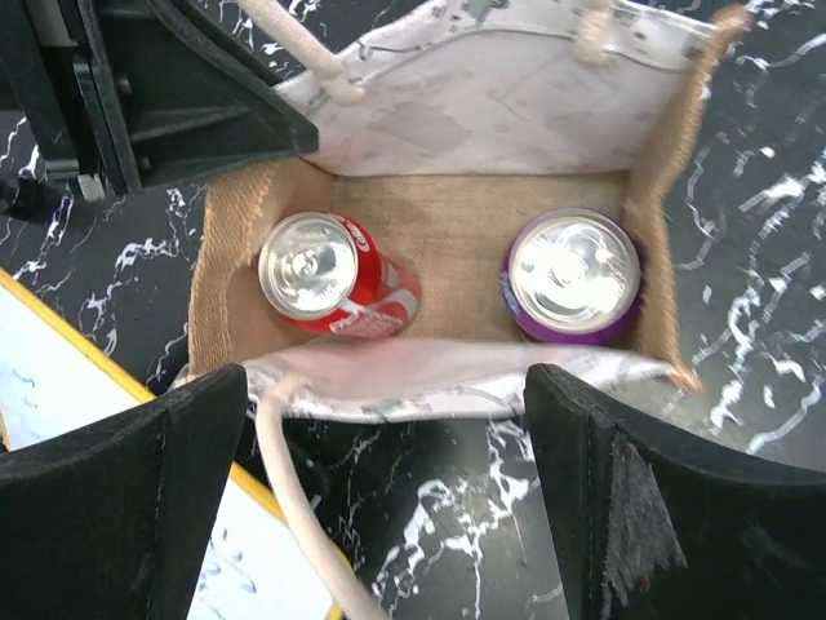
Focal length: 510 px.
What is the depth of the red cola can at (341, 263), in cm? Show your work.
Real span ≈ 6.0 cm
Opposite edges: (331, 332), (348, 217)
Span in the image = sqrt((348 - 331)^2 + (332 - 217)^2) = 116 px
Depth = focal length * real span / span in the image = 510 * 6.0 / 116 = 26.4 cm
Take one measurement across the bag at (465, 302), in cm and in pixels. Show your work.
Real span ≈ 19.8 cm
Opposite edges: (196, 268), (677, 329)
Span in the image = sqrt((677 - 196)^2 + (329 - 268)^2) = 485 px
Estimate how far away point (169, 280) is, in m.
0.417
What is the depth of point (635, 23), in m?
0.188
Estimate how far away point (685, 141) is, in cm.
17.9
